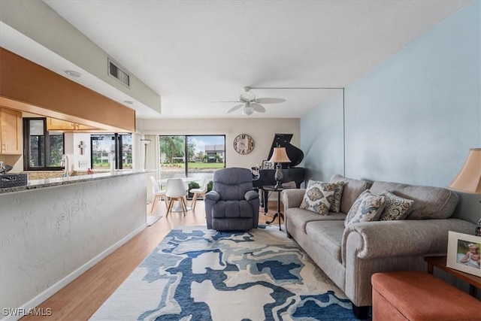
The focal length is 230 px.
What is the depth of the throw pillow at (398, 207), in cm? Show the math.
Endpoints: (379, 219), (413, 201)
True span ~ 34.6 cm
Span in the image = sqrt((413 - 379)**2 + (219 - 201)**2) = 38 px
Depth = focal length * true span / span in the image = 230 * 34.6 / 38 = 209.4 cm
